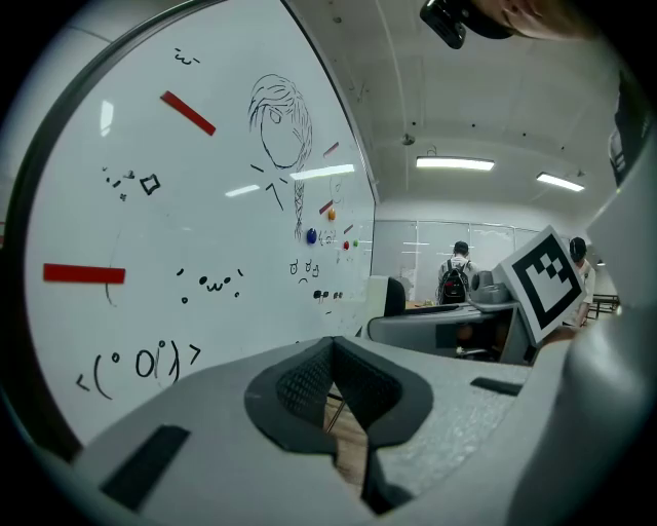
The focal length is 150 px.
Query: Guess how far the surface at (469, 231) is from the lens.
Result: That's 248.6 centimetres.
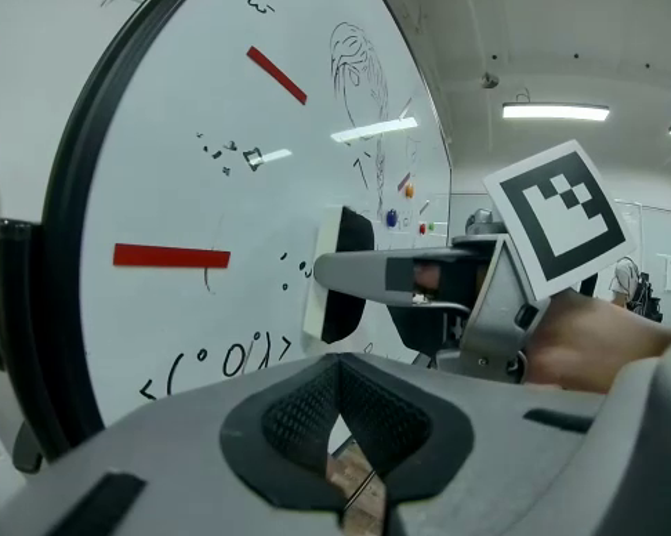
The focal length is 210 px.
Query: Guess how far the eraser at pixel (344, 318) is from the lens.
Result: That's 18.5 centimetres.
